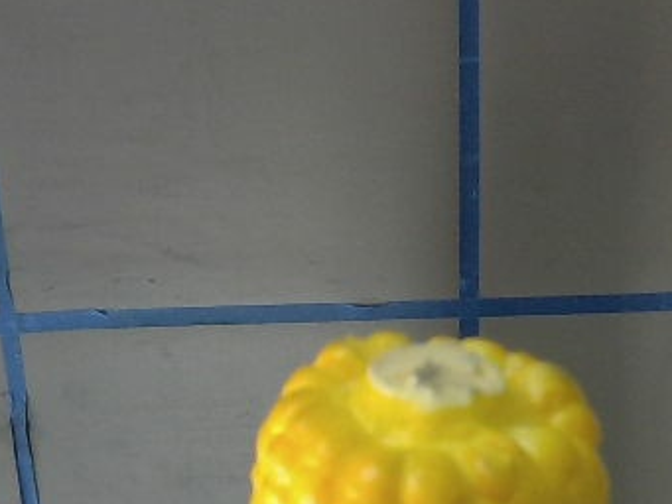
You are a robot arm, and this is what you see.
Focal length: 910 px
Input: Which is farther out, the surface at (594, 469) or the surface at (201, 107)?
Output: The surface at (201, 107)
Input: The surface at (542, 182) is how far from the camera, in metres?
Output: Around 0.453 m
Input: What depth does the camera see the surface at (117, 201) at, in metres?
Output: Around 0.465 m
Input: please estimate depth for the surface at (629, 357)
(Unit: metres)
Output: Around 0.465 m
